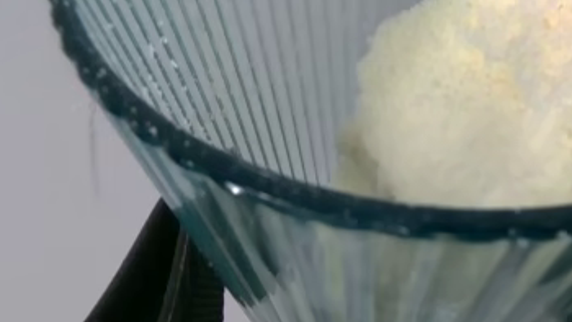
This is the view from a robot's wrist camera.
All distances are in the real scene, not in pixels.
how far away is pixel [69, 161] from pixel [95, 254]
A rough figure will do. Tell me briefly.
That's roughly 9 cm.

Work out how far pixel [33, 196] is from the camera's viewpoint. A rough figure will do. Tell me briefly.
It's roughly 36 cm from the lens.

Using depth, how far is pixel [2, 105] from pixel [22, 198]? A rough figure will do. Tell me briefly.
It's about 7 cm.

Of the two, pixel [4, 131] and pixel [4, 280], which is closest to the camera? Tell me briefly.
It's pixel [4, 131].

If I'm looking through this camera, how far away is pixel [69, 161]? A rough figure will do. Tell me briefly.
Somewhere near 35 cm.

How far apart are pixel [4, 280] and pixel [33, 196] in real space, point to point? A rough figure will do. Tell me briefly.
I'd say 9 cm.

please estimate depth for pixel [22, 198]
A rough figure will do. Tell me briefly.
The camera is 36 cm from pixel [22, 198].

